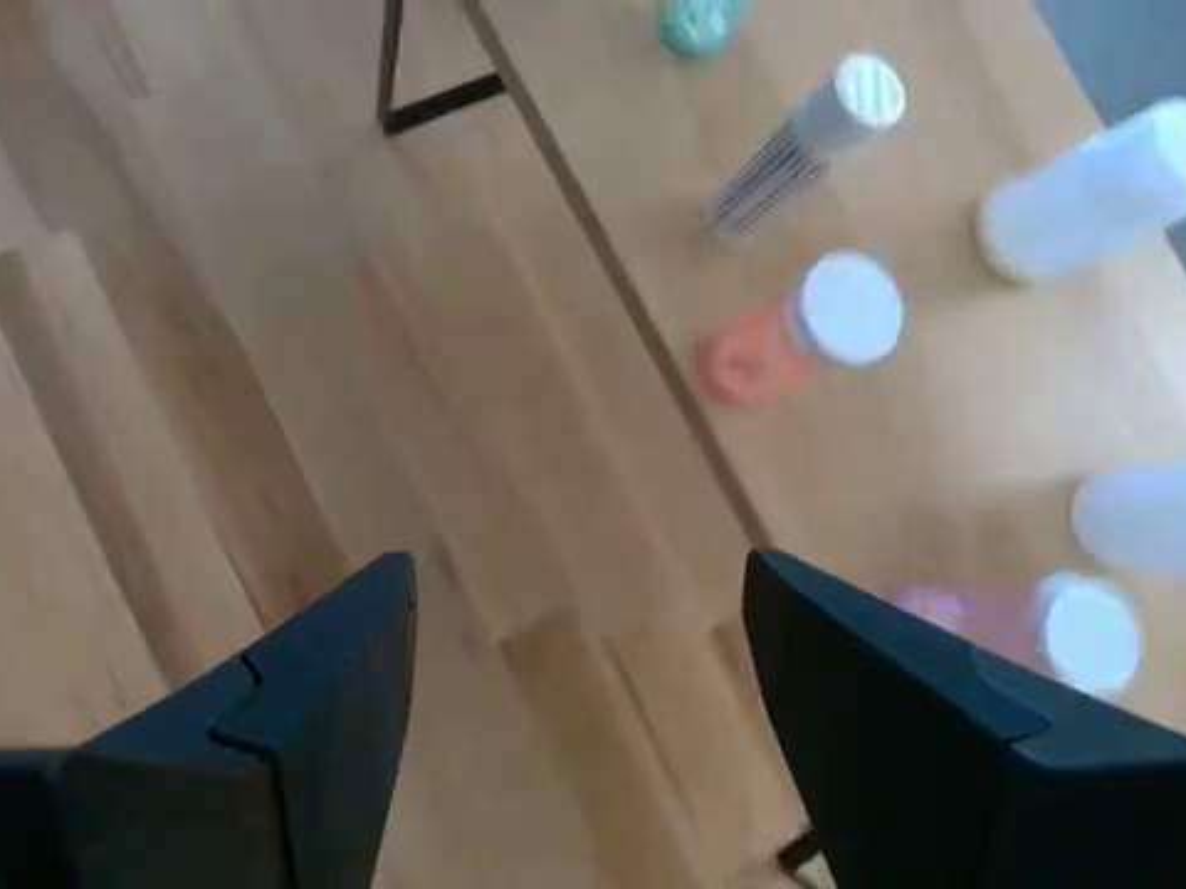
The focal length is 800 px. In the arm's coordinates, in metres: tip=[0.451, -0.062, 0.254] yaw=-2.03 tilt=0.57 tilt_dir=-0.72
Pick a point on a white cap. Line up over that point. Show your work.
White cap: pixel (851, 297)
Spot straight below the gripper: (444, 595)
Error right in the picture ≈ 0.075 m
Error up in the picture ≈ 0.066 m
Picture right, in the arm's axes = (cos(yaw), sin(yaw)) = (cos(-2.03), sin(-2.03)) = (-0.443, -0.896)
Picture up, in the arm's axes = (-sin(yaw), cos(yaw)) = (0.896, -0.443)
Move = error right × picture right + error up × picture up = 0.075 × (-0.443, -0.896) + 0.066 × (0.896, -0.443) = (0.026, -0.096) m
Goal = tip + move = (0.451, -0.062) + (0.026, -0.096) = (0.477, -0.158) m
Length of the move = √(0.026² + (-0.096)²) = 0.099 m
Lined up to begin with (within 0.02 m)? 0.099 ≥ 0.02, so no
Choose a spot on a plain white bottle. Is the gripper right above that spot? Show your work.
Plain white bottle: pixel (1152, 171)
Spot straight below the gripper: (444, 595)
Error right in the picture ≈ 0.170 m
Error up in the picture ≈ 0.111 m
Picture right, in the arm's axes = (cos(yaw), sin(yaw)) = (cos(-2.03), sin(-2.03)) = (-0.443, -0.896)
Picture up, in the arm's axes = (-sin(yaw), cos(yaw)) = (0.896, -0.443)
Move = error right × picture right + error up × picture up = 0.170 × (-0.443, -0.896) + 0.111 × (0.896, -0.443) = (0.024, -0.201) m
Goal = tip + move = (0.451, -0.062) + (0.024, -0.201) = (0.475, -0.263) m
Length of the move = √(0.024² + (-0.201)²) = 0.202 m
Lined up (within 0.02 m)? 0.202 ≥ 0.02, so no
